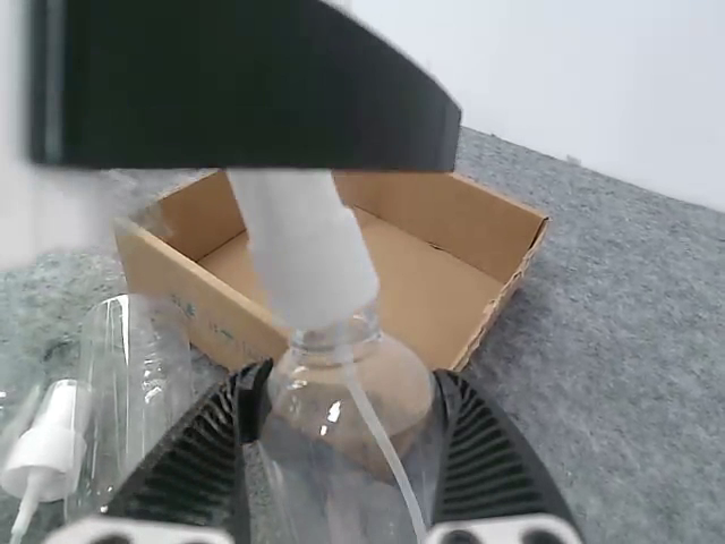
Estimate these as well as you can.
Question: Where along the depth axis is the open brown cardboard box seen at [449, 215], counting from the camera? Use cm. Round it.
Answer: The camera is 31 cm from the open brown cardboard box seen at [449, 215].

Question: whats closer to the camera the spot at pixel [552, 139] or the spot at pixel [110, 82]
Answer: It looks like the spot at pixel [110, 82] is nearer.

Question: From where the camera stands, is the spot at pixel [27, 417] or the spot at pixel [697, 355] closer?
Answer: The spot at pixel [27, 417] is nearer the lens.

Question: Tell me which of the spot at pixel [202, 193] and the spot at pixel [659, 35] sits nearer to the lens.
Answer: The closer one is the spot at pixel [202, 193].

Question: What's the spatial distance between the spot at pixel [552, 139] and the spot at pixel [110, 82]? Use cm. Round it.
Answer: That's roughly 44 cm.

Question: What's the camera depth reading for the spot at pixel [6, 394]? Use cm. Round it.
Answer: About 21 cm.

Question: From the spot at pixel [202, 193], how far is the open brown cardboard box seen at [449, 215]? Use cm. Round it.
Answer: Looks like 14 cm.

